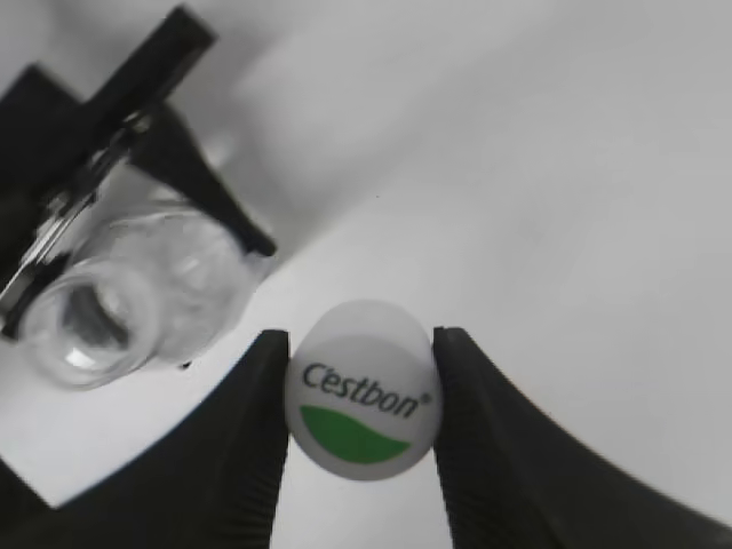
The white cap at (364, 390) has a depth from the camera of 10 centimetres.
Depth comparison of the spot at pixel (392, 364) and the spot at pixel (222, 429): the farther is the spot at pixel (392, 364).
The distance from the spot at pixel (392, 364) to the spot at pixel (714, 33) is 32 centimetres.
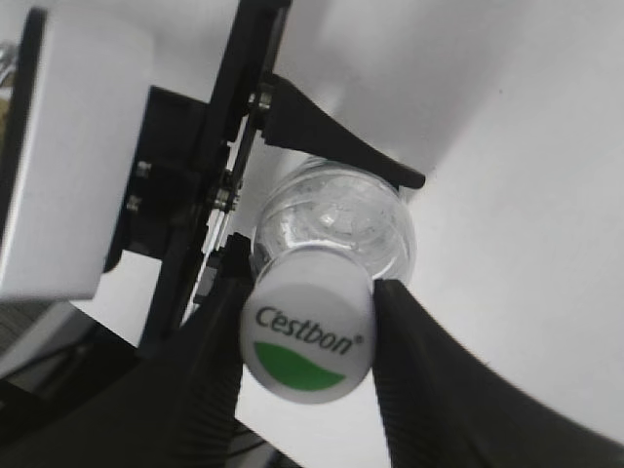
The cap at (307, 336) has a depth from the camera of 10 centimetres.
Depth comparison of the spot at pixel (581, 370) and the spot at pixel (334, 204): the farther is the spot at pixel (581, 370).
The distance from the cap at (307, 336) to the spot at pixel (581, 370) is 25 centimetres.
